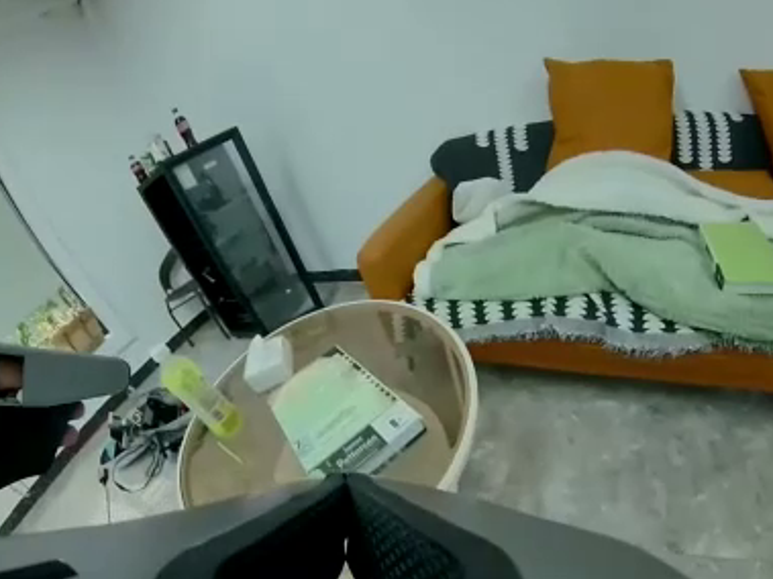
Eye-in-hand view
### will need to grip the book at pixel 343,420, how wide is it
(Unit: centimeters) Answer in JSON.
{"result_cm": 17}

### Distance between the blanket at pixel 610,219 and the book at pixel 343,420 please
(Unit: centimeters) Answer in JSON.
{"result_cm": 81}

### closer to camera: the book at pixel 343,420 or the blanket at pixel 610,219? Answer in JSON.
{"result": "book"}

